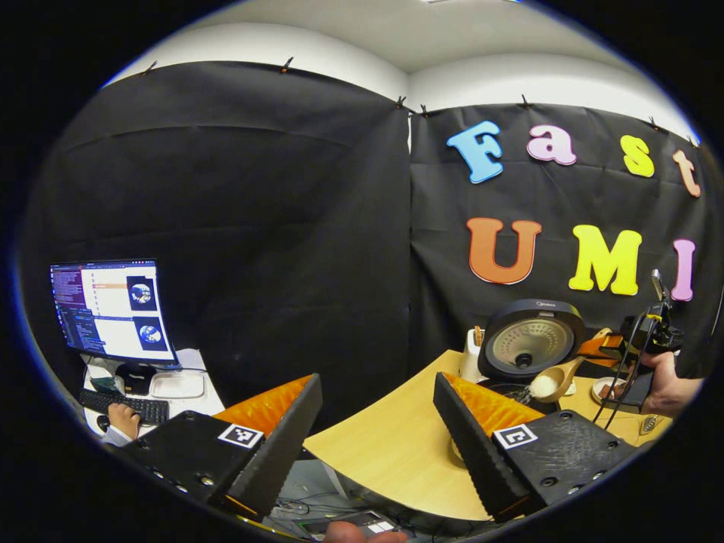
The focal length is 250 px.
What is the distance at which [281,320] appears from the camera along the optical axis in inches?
30.22

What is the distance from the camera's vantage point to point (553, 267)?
72.8 centimetres

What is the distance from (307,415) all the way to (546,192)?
1086 millimetres

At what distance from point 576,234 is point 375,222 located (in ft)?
2.74

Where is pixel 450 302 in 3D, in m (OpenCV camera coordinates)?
(0.391, 0.159, 1.007)

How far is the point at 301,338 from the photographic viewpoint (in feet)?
2.68

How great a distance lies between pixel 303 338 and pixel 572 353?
82.0 cm

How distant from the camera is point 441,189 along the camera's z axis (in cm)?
101.7

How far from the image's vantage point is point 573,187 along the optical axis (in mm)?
622

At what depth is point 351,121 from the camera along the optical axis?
31.79 inches

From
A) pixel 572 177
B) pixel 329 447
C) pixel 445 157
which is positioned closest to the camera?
pixel 329 447

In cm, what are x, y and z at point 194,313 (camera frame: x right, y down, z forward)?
(-51.0, 13.9, 59.2)

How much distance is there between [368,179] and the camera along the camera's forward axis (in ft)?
2.99

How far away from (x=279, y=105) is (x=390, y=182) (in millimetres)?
603

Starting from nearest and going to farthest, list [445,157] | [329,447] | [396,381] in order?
[329,447] < [445,157] < [396,381]

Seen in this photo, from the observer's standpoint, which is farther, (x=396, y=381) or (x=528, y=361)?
(x=396, y=381)

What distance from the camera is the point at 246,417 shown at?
83 millimetres

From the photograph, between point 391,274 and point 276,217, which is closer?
point 276,217

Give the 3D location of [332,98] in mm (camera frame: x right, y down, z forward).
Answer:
(-145, -786, 724)

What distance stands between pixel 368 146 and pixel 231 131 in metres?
0.56

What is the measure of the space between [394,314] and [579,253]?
34.16 inches

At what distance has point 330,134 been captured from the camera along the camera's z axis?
768 millimetres

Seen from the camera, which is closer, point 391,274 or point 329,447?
point 329,447
